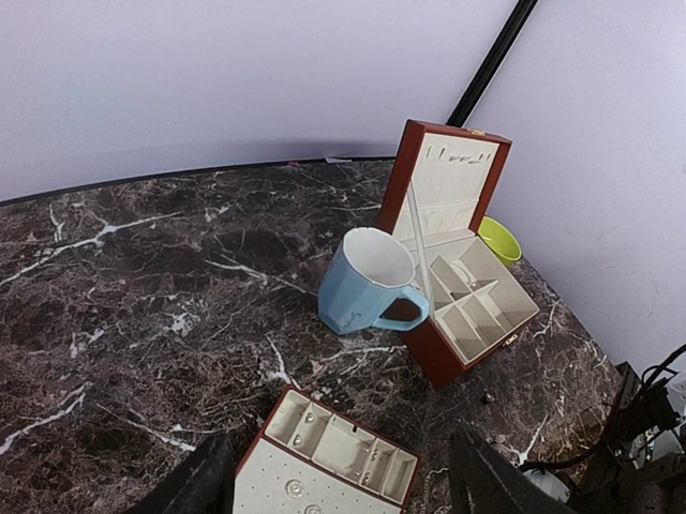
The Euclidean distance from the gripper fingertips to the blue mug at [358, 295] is 0.268 m.
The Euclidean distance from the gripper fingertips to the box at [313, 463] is 0.235 m.
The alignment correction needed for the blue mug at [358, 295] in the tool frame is 0.020 m to the right and 0.091 m down.
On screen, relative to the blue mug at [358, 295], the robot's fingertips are lower.
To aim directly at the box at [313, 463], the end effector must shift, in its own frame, down.
